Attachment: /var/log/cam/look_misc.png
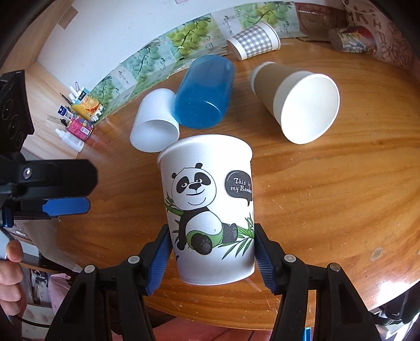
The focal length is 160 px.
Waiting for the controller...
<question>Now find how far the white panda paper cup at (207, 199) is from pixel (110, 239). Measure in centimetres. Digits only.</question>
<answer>20.3</answer>
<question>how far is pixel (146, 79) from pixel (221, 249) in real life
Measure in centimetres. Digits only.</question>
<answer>50.9</answer>
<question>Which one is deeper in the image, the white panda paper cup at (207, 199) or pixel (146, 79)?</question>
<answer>pixel (146, 79)</answer>
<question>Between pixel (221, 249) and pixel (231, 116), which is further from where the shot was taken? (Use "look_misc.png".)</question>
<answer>pixel (231, 116)</answer>
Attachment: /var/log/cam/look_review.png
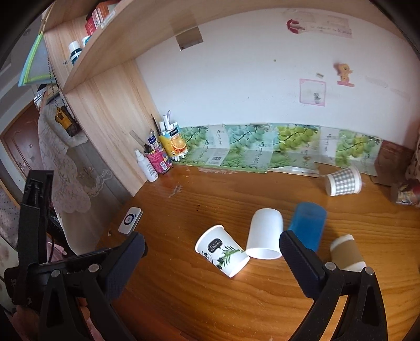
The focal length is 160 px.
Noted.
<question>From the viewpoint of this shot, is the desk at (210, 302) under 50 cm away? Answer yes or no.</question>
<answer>yes</answer>
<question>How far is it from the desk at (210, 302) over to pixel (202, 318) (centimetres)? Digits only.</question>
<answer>3.8</answer>
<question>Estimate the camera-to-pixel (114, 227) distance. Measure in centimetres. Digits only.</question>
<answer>45.7</answer>
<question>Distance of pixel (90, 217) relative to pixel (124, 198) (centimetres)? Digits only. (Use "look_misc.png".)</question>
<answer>12.0</answer>
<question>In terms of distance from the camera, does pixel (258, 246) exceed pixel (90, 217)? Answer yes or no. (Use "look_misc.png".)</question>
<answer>no</answer>
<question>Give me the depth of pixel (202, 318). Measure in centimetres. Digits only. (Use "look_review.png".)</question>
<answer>22.5</answer>
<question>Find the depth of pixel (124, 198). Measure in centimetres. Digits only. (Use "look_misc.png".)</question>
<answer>21.3</answer>
